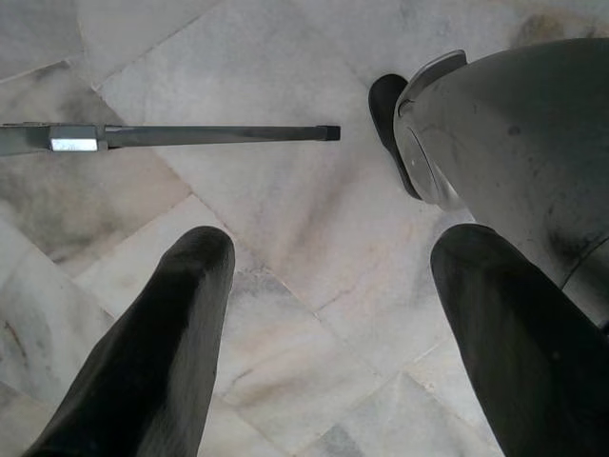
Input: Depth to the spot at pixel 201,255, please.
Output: Approx. 84 millimetres.
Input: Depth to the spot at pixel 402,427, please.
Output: Approx. 705 millimetres.
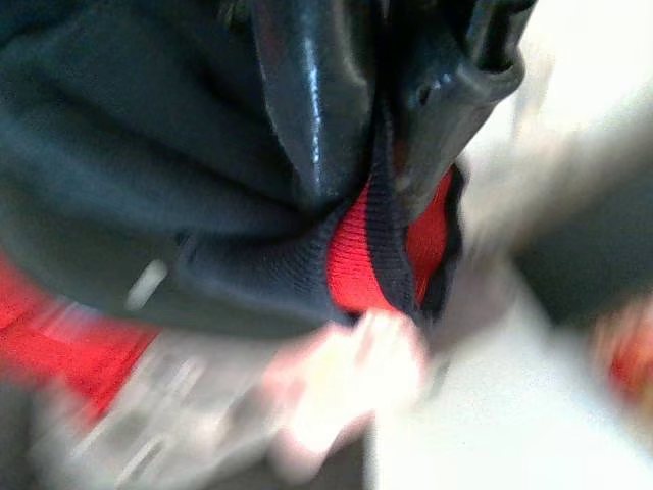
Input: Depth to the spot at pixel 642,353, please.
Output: Approx. 869 millimetres.
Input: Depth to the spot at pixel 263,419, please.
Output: Approx. 962 millimetres.
